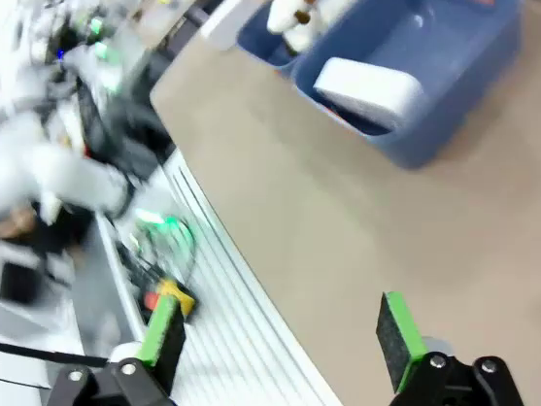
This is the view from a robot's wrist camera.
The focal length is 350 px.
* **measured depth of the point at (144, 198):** 36 inches
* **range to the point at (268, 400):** 23 inches
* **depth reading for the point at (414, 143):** 13 inches
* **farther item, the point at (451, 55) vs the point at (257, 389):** The point at (257, 389)
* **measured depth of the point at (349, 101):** 16 inches
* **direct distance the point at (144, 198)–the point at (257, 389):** 23 inches
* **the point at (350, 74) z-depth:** 16 inches
